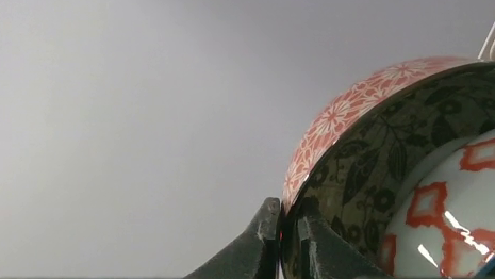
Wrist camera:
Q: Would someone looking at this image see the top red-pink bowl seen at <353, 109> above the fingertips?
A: yes
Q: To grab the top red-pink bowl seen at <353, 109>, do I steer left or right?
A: right
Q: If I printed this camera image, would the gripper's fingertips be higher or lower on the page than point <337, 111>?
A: lower
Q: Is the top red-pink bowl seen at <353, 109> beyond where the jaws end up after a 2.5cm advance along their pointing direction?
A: no
